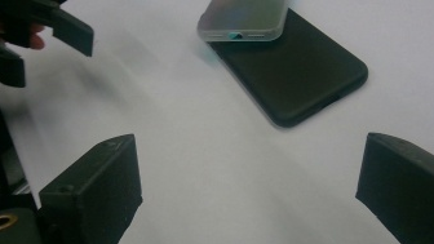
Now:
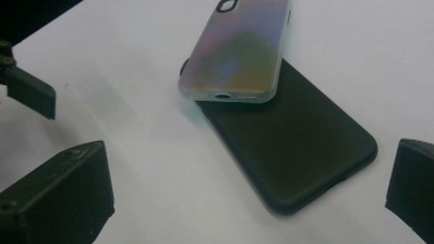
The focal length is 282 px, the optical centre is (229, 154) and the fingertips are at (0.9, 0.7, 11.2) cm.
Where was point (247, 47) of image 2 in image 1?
out of view
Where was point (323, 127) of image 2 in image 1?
[322, 58]
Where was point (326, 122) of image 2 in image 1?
[324, 54]
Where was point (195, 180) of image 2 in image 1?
[210, 107]
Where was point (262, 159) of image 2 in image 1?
[268, 84]
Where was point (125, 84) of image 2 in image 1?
[149, 38]
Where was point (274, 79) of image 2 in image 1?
[281, 20]
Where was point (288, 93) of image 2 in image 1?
[293, 35]
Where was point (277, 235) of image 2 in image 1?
[278, 144]
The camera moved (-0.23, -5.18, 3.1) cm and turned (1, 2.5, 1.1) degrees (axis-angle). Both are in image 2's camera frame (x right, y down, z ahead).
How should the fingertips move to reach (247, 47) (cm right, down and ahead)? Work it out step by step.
Match in image 1: out of view, so can't triangulate
Depth by eye ≈ 22.4 cm
Right of the camera = (x - centre x) · depth / focal length = (247 - 229) · 22.4 / 282 = 1.4 cm
Down from the camera = (y - centre y) · depth / focal length = (47 - 154) · 22.4 / 282 = -8.5 cm
Offset = (right, down, depth) - fingertips = (1.4, -8.5, 22.4) - (0.9, 0.7, 11.2) = (0.5, -9.2, 11.2) cm
Between the fingers? no
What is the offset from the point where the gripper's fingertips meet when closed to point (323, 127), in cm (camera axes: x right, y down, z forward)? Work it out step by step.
Match in image 1: (322, 58)
Lens distortion: small
Corrected for the turn = (322, 58) rotated by (-1, -2.5, -1.1) degrees = (306, 63)
Parallax in y = 63 - 127 = -64 px
Pixels from centre = 63 - 154 = -91 px
Depth = (focal length · move down - pixels from centre · move ahead) / parallax = (282 · (-5.18) - (-91) · 3.1) / (-64) = (-1460.76 - (-282.1)) / (-64) = -1178.66 / (-64) = 18.4 cm
Right of the camera = (x - centre x) · depth / focal length = (323 - 229) · 18.4 / 282 = 6.1 cm
Down from the camera = (y - centre y) · depth / focal length = (127 - 154) · 18.4 / 282 = -1.8 cm
Offset = (right, down, depth) - fingertips = (6.1, -1.8, 18.4) - (0.9, 0.7, 11.2) = (5.2, -2.5, 7.2) cm
Between the fingers? no
